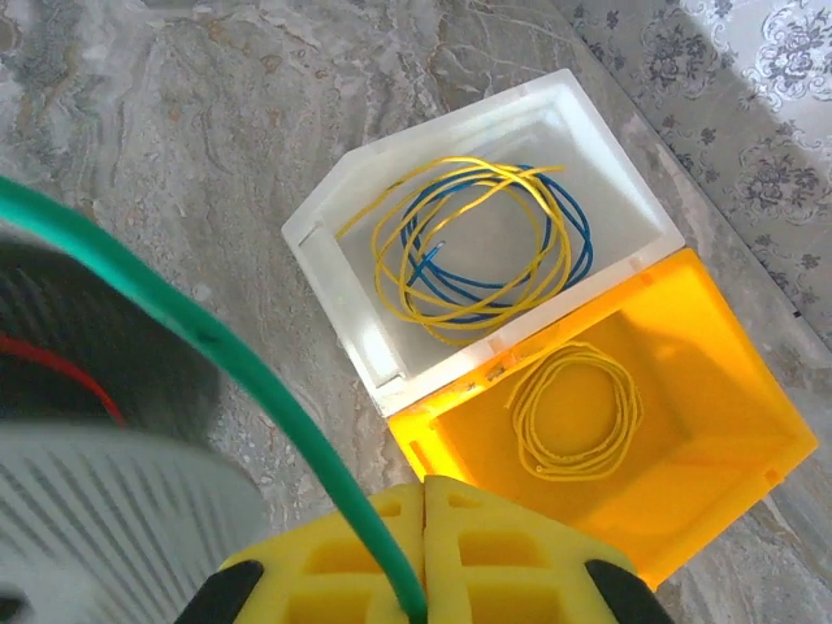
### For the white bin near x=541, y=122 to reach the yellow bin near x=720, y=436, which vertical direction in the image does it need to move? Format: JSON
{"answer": "down"}

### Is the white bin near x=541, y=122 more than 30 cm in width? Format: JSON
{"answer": false}

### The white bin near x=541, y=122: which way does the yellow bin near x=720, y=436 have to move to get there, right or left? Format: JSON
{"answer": "left"}

